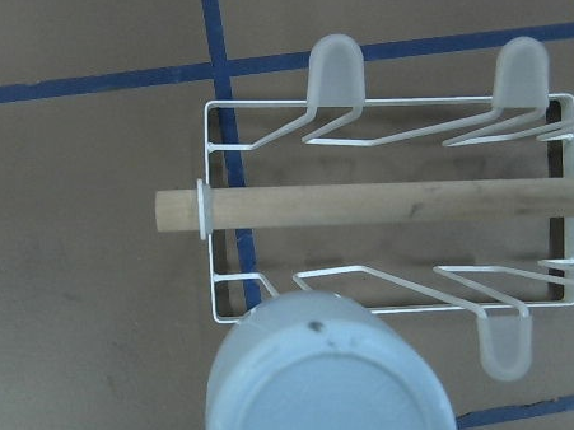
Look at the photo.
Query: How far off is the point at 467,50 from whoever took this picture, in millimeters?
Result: The depth is 377 mm.
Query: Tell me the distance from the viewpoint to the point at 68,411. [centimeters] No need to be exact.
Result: It's roughly 35 cm from the lens.
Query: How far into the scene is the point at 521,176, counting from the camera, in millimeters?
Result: Somewhere near 379 mm.
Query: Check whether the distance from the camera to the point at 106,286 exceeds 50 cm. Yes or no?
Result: no
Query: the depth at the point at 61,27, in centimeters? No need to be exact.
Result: The camera is 36 cm from the point at 61,27.
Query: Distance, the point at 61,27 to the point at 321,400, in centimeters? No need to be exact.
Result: Straight line: 31 cm.
